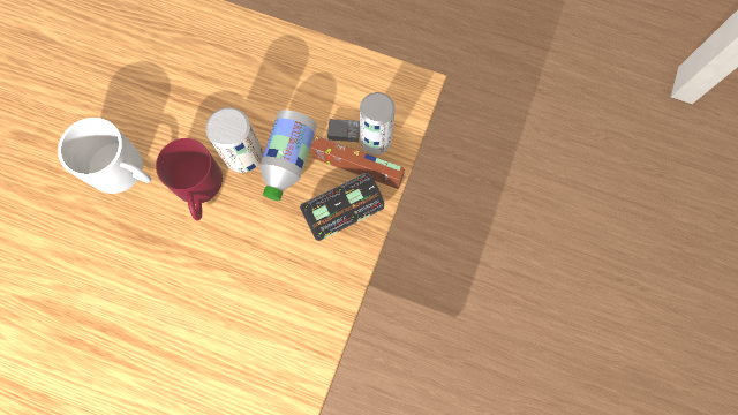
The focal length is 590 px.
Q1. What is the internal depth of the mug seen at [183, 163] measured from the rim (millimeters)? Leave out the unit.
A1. 75

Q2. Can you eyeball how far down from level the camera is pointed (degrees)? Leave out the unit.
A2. 75

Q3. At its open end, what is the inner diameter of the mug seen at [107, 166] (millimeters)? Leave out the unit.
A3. 87

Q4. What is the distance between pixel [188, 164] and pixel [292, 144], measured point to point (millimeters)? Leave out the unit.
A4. 191

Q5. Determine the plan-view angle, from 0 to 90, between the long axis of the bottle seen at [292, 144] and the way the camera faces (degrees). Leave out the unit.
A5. 14

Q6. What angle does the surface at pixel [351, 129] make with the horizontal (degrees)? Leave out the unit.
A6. 0

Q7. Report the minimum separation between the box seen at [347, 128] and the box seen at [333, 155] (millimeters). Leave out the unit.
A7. 17

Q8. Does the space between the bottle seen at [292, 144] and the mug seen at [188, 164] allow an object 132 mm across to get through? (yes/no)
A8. No

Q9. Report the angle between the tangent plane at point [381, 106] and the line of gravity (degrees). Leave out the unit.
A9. 90

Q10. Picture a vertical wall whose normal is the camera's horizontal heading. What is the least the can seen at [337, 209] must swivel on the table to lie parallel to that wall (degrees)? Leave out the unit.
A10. 27

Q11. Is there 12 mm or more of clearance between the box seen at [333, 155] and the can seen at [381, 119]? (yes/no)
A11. Yes

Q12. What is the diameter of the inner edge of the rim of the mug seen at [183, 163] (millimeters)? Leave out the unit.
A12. 82

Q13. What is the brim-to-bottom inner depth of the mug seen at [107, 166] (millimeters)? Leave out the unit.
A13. 90

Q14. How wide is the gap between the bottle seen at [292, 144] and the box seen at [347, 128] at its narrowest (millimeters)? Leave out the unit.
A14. 20

